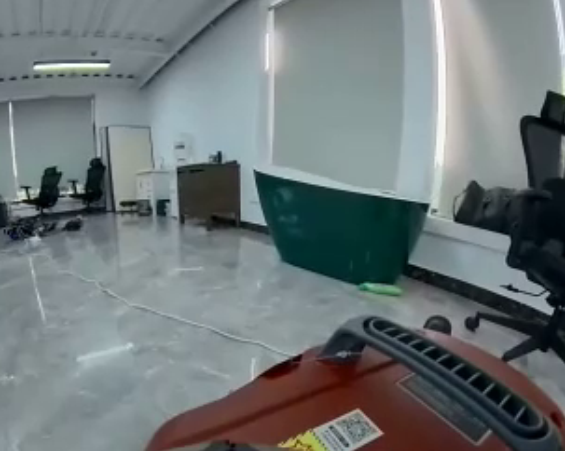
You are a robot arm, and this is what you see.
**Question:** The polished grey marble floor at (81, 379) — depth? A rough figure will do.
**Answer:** 60 centimeters

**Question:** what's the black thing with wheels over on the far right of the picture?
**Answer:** an office chair

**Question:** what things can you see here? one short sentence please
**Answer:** there's a red machine with a black handle, a green bathtub, some black office chairs, a brown cabinet, a white cord and window blinds.

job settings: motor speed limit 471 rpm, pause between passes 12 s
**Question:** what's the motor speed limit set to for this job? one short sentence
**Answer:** the motor speed limit is 471 rpm.

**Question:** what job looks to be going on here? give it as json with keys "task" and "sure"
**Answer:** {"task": "possibly cleaning the floor with a red machine", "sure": false}

